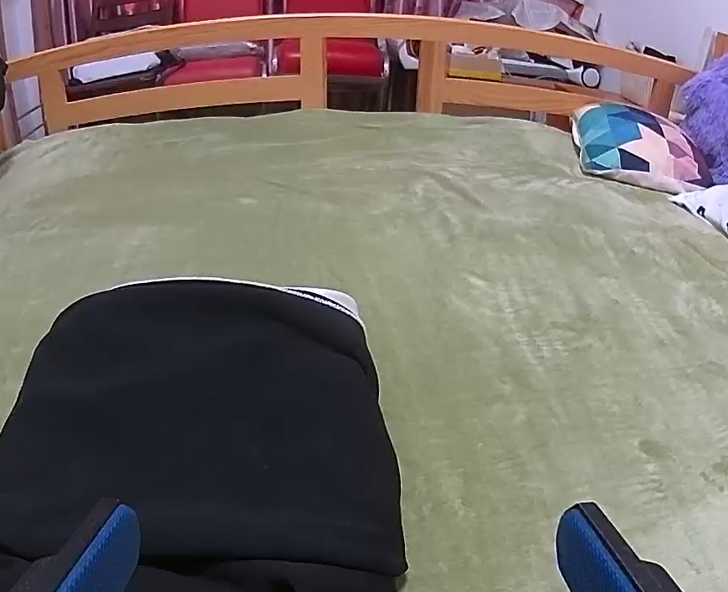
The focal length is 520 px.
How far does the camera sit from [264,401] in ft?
1.19

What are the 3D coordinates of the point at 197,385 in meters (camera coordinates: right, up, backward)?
(-0.124, -0.065, -0.367)

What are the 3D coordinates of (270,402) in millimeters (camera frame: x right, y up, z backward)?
(-68, -76, -365)

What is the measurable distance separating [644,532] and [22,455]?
485 mm

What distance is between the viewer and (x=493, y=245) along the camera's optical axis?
71.0 cm

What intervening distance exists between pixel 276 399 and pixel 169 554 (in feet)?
0.45

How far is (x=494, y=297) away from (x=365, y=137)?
0.57 metres

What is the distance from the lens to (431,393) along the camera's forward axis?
466mm

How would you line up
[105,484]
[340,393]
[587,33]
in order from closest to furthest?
[105,484] < [340,393] < [587,33]

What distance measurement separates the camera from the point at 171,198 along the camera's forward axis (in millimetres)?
815

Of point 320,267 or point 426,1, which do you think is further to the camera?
point 426,1

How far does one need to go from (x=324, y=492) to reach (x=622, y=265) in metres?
0.58

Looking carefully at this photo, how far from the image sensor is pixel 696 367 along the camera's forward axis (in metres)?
0.51

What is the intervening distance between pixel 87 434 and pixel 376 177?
671mm

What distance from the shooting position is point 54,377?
36.8 centimetres

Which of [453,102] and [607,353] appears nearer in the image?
[607,353]

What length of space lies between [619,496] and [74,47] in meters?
1.35

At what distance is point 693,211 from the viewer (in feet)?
3.02

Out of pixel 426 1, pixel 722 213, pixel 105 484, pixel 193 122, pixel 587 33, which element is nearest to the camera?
pixel 105 484

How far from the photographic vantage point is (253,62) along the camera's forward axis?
1858mm

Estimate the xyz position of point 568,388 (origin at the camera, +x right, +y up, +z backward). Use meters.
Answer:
(0.202, -0.086, -0.475)

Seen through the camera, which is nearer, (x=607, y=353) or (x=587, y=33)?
(x=607, y=353)

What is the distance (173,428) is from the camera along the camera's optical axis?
341 millimetres
